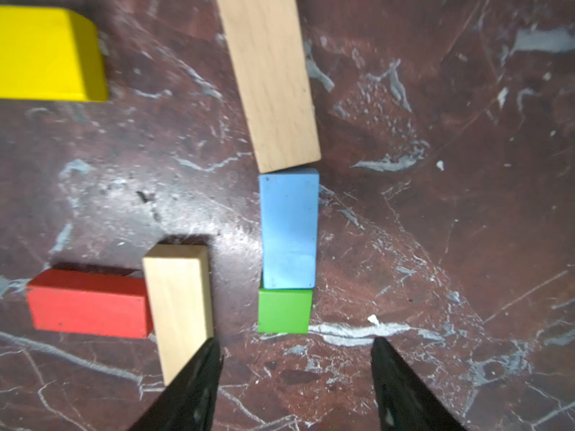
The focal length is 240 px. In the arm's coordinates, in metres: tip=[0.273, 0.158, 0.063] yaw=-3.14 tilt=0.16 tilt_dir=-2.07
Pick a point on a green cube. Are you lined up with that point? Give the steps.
Green cube: pixel (284, 306)
Going straight down, the gripper lands at: (290, 284)
Error right in the image ~ -0.004 m
Error up in the image ~ -0.014 m
Image right, in the arm's axes = (cos(yaw), sin(yaw)) = (cos(-3.14), sin(-3.14)) = (-1.000, -0.002)
Image up, in the arm's axes = (-sin(yaw), cos(yaw)) = (0.002, -1.000)
Move = error right * image right + error up * image up = -0.004 * (-1.000, -0.002) + (-0.014) * (0.002, -1.000) = (0.004, 0.014) m
New position = tip + move = (0.273, 0.158) + (0.004, 0.014) = (0.277, 0.172) m
Distance to move = sqrt(0.004**2 + 0.014**2) = 0.015 m
Lined up (within 0.02 m)? 0.015 < 0.02, so yes
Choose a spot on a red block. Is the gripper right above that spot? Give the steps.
Red block: pixel (80, 302)
Going straight down, the gripper lands at: (290, 284)
Error right in the image ~ -0.116 m
Error up in the image ~ -0.010 m
Image right, in the arm's axes = (cos(yaw), sin(yaw)) = (cos(-3.14), sin(-3.14)) = (-1.000, -0.002)
Image up, in the arm's axes = (-sin(yaw), cos(yaw)) = (0.002, -1.000)
Move = error right * image right + error up * image up = -0.116 * (-1.000, -0.002) + (-0.010) * (0.002, -1.000) = (0.116, 0.010) m
New position = tip + move = (0.273, 0.158) + (0.116, 0.010) = (0.389, 0.168) m
Distance to move = sqrt(0.116**2 + 0.010**2) = 0.116 m
Lined up (within 0.02 m)? 0.116 >= 0.02, so no
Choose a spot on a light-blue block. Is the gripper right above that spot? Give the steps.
Light-blue block: pixel (289, 189)
Going straight down, the gripper lands at: (290, 284)
Error right in the image ~ -0.001 m
Error up in the image ~ 0.051 m
Image right, in the arm's axes = (cos(yaw), sin(yaw)) = (cos(-3.14), sin(-3.14)) = (-1.000, -0.002)
Image up, in the arm's axes = (-sin(yaw), cos(yaw)) = (0.002, -1.000)
Move = error right * image right + error up * image up = -0.001 * (-1.000, -0.002) + 0.051 * (0.002, -1.000) = (0.001, -0.051) m
New position = tip + move = (0.273, 0.158) + (0.001, -0.051) = (0.274, 0.107) m
Distance to move = sqrt(0.001**2 + (-0.051)**2) = 0.051 m
Lined up (within 0.02 m)? 0.051 >= 0.02, so no
